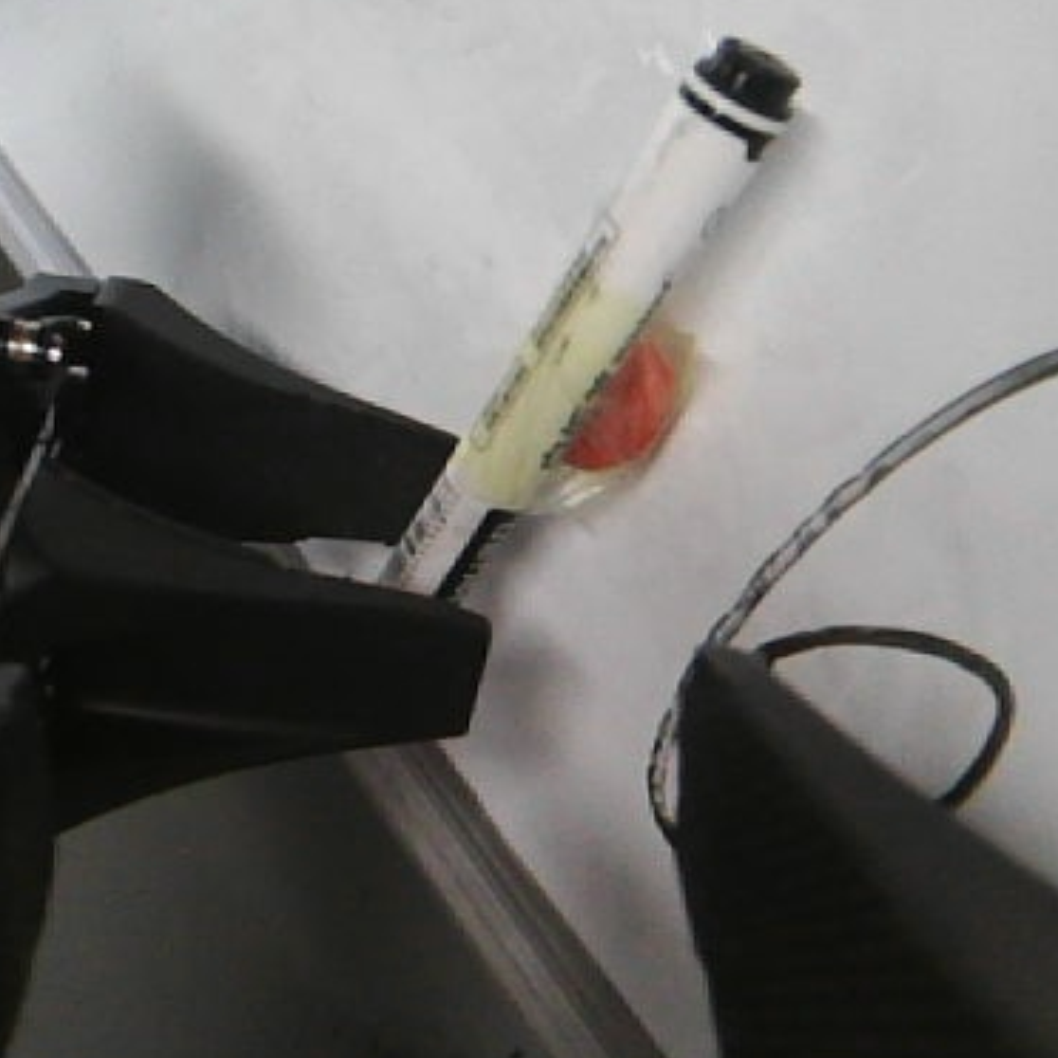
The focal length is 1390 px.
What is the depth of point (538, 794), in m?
0.253
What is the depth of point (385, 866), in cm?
26.9
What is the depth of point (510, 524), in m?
0.237
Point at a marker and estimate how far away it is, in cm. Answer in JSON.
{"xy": [587, 399], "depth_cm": 22.1}
